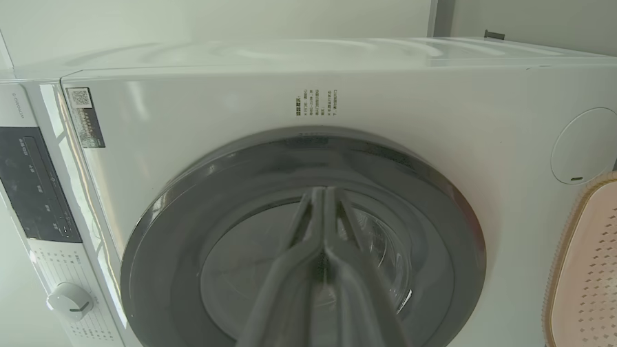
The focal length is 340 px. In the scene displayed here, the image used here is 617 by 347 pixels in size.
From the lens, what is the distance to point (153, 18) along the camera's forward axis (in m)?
0.926

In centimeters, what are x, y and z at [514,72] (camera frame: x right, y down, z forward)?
(24.0, -11.9, 38.2)

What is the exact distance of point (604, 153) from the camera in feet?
1.405

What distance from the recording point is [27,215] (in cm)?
48.9

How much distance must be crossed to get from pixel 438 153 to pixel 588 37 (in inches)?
13.95

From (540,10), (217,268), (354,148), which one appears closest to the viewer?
(354,148)

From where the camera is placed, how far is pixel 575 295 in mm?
422

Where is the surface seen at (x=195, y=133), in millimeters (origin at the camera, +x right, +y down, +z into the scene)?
(-124, -44, 394)

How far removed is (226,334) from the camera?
0.519 meters

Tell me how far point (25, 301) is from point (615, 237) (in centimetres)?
175.8

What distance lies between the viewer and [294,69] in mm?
377

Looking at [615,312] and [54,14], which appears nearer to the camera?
[615,312]

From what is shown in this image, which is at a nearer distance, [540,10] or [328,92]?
[328,92]

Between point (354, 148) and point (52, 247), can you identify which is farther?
point (52, 247)

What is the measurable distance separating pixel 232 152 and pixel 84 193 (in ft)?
0.673

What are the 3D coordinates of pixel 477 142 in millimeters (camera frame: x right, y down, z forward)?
(213, -39, 414)

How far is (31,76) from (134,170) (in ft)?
0.550

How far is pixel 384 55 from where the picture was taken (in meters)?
0.463

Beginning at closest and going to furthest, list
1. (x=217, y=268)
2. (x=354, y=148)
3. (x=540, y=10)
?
(x=354, y=148)
(x=217, y=268)
(x=540, y=10)

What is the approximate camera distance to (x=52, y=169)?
1.469 feet

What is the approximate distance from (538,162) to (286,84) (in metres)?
0.344

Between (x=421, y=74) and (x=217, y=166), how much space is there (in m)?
0.250

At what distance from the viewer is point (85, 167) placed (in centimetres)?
41.0
